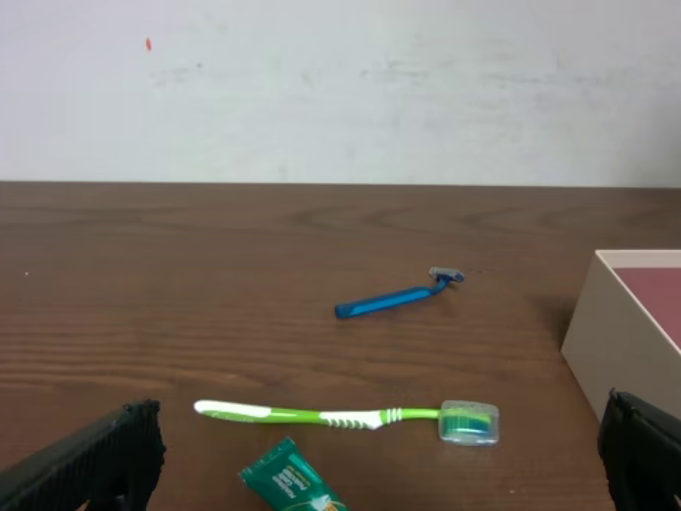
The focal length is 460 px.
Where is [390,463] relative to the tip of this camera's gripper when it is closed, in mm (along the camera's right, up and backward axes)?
(24, -89, -174)

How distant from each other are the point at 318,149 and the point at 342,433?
39.2 centimetres

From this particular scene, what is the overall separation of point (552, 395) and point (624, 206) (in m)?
0.38

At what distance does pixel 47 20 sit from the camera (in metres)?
0.52

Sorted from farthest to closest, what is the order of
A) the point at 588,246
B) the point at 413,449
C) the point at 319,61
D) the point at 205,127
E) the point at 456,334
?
1. the point at 205,127
2. the point at 319,61
3. the point at 588,246
4. the point at 456,334
5. the point at 413,449

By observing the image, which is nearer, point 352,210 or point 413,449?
point 413,449

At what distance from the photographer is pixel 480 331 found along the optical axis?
36.8 centimetres

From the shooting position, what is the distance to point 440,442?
0.28 metres

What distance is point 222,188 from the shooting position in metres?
0.60

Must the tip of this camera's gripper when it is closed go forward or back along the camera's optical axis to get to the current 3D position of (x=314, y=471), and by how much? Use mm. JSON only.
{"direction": "forward", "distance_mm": 160}

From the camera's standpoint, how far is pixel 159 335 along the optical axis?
0.37 metres

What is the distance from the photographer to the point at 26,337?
366 mm

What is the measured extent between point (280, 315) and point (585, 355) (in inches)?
9.23

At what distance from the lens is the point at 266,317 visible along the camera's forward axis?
0.38 metres

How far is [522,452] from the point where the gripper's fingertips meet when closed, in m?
0.22

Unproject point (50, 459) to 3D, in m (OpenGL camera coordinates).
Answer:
(-0.043, -0.030, -0.071)

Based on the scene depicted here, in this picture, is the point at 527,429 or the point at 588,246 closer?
the point at 527,429

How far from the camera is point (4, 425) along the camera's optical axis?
0.973 ft

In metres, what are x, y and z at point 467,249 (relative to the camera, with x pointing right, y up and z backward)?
(0.134, 0.007, -0.477)

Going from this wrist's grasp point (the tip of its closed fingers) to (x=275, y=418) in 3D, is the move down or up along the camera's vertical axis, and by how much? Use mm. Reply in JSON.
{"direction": "down", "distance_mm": 67}

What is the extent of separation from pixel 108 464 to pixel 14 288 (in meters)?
0.42

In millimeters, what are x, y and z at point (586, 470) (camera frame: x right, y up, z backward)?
(47, -41, -84)

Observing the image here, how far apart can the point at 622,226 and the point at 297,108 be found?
41.4 cm

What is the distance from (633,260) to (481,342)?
4.87 inches

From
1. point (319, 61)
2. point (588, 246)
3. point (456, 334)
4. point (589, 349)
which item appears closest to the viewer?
point (589, 349)

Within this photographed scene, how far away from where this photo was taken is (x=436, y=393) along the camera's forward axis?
12.34 inches

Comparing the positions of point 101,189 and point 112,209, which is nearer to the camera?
point 112,209
